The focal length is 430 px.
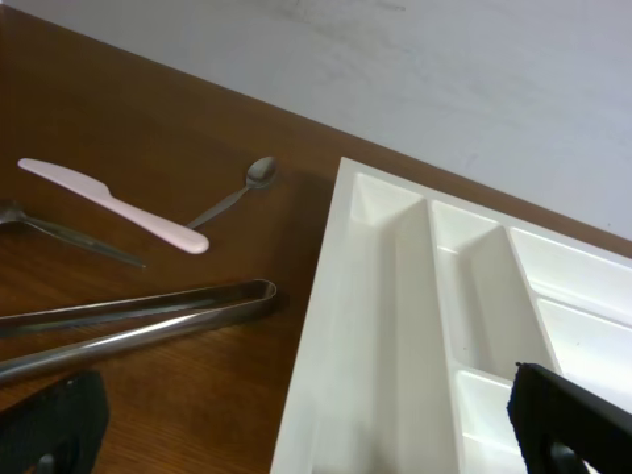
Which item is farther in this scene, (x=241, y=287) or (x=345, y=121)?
(x=345, y=121)

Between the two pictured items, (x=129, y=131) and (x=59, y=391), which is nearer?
(x=59, y=391)

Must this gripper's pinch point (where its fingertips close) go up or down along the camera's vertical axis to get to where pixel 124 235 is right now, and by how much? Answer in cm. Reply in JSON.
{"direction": "up", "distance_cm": 3.5}

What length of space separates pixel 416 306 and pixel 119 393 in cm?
21.5

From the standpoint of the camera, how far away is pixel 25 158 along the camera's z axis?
0.364 metres

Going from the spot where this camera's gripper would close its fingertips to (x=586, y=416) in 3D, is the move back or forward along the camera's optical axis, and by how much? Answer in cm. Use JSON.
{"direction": "back", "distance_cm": 2.4}

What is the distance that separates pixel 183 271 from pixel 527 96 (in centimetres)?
46.6

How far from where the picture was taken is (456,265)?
430 millimetres

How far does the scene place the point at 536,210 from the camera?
598mm

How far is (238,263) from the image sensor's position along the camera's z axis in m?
0.342

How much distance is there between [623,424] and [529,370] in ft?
0.078

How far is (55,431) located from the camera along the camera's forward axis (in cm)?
7.7

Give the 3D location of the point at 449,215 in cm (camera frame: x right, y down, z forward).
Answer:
(13.2, -2.1, 42.3)

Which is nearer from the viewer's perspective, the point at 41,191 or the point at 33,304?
the point at 33,304

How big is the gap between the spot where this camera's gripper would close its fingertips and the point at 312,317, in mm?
162

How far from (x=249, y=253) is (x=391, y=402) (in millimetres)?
160

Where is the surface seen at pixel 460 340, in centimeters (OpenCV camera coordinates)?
(11.7, 8.4, 34.7)

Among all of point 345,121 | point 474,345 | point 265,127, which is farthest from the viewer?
point 345,121

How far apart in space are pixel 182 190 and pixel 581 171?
1.681ft

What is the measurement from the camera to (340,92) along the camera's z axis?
57.6 cm

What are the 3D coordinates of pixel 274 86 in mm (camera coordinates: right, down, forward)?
(-57, -208, 590)

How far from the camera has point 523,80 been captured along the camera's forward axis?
0.523 m

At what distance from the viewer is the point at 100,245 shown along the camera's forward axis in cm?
31.3

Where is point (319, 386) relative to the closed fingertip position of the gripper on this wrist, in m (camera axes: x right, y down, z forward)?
(0.003, 0.043, 0.124)

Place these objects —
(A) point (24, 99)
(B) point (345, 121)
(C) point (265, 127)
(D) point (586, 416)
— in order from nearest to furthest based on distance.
(D) point (586, 416) → (A) point (24, 99) → (C) point (265, 127) → (B) point (345, 121)

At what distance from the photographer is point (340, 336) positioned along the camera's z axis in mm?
313

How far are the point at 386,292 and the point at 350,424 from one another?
0.427 feet
